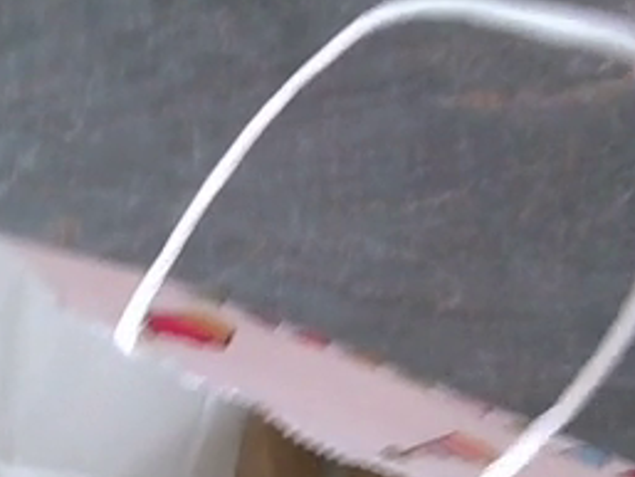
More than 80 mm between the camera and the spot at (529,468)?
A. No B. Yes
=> B. Yes
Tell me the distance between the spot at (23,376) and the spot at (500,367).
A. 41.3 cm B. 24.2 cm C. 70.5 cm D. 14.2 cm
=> B. 24.2 cm
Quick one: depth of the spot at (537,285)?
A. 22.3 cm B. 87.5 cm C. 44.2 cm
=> C. 44.2 cm
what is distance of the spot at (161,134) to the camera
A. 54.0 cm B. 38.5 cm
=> A. 54.0 cm
